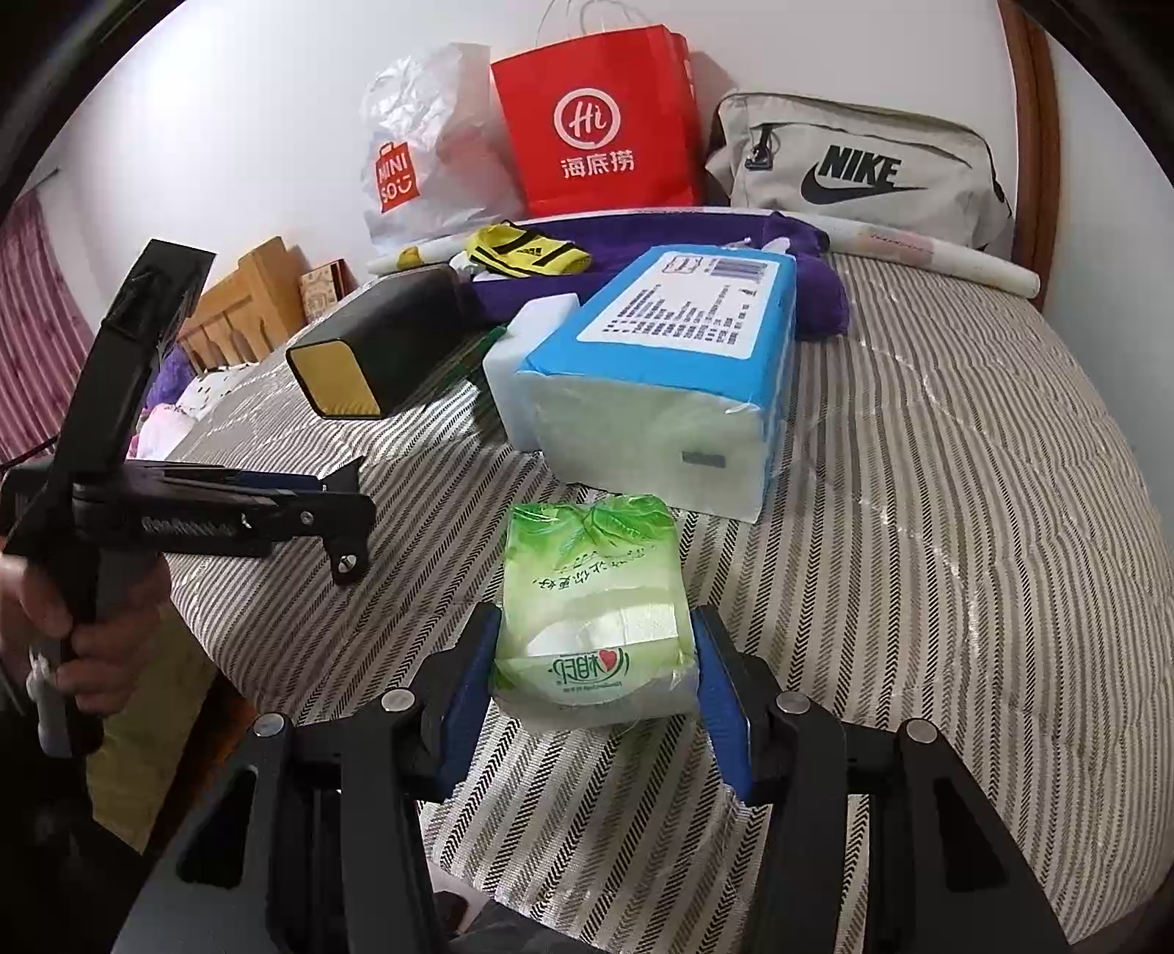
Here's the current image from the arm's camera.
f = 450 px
Cropping away the half of the image with the part of the Nike bag at [792, 153], which half would be kept, left or right? -> left
To slide the Nike bag at [792, 153] to the horizontal centre of the photo, which way should it move, right or left? -> left
Reading the image from its top edge downward, does the big blue tissue pack at [662, 389] come before the green tissue pack at [596, 634]? -> yes
